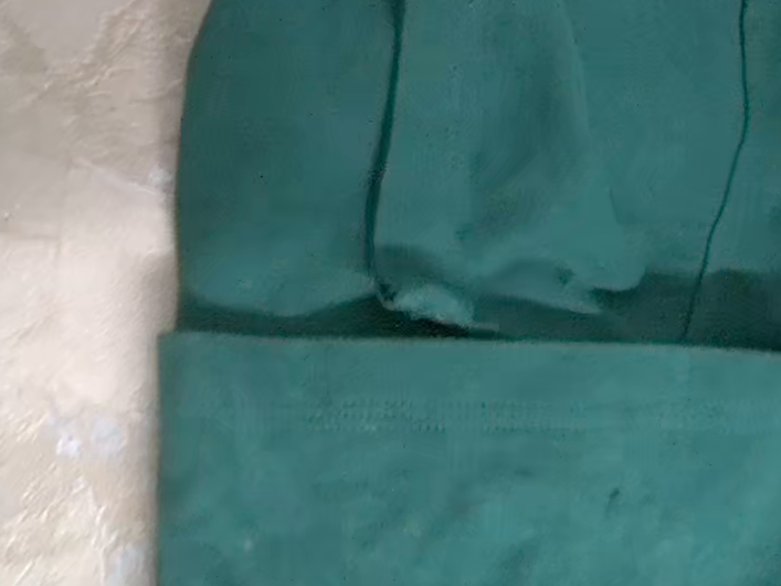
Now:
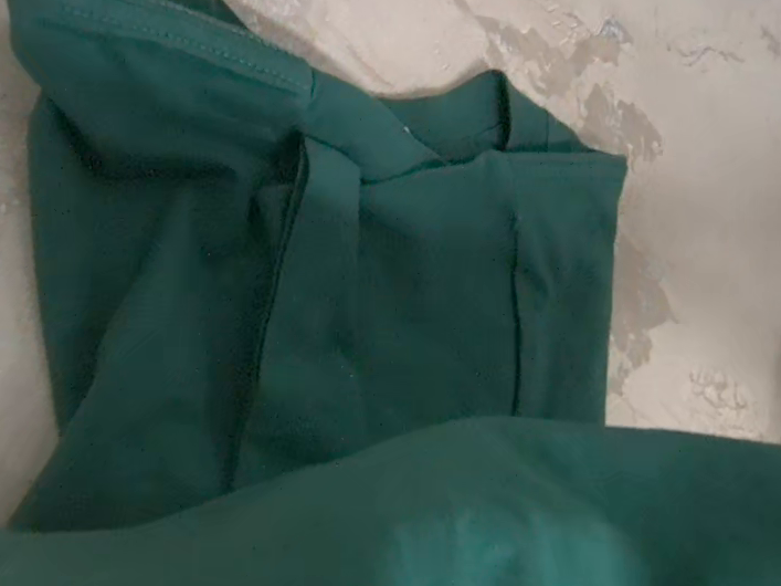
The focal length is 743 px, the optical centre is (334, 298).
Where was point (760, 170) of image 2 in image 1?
out of view
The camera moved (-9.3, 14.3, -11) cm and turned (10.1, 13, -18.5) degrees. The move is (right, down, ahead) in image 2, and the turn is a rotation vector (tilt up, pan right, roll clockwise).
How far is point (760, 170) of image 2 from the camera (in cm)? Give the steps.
Same point in image 1: out of view, so can't triangulate
Estimated depth: about 45.0 cm
